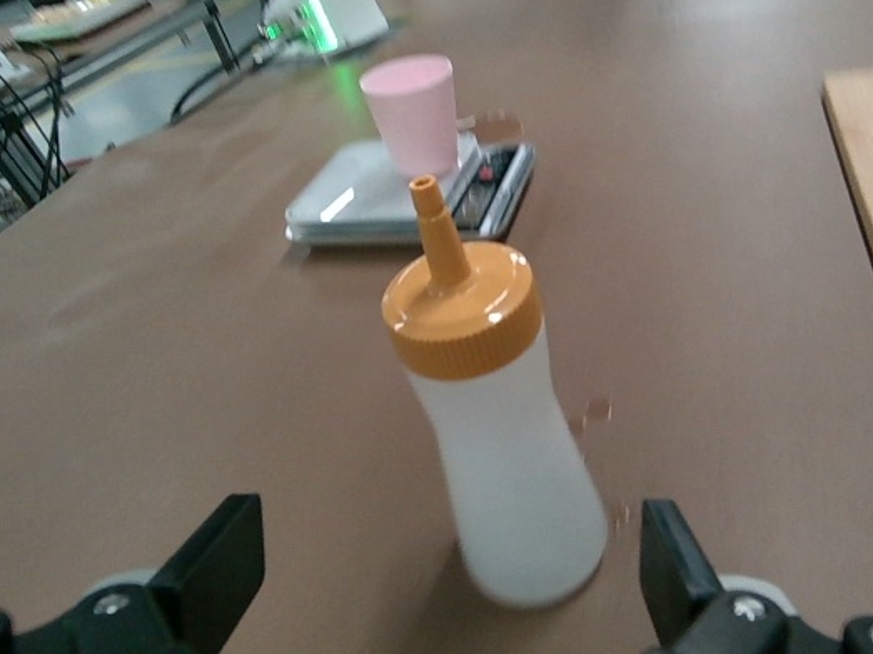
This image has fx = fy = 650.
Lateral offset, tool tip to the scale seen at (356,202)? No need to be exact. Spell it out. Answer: Four inches to the left
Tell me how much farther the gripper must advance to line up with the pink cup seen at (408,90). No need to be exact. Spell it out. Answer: Fourteen inches
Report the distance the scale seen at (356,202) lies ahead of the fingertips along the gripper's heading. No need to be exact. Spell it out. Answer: Sixteen inches
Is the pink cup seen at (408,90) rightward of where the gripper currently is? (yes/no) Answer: No
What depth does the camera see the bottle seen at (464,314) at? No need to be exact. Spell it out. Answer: Eight inches
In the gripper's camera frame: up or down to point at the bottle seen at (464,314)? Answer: Up
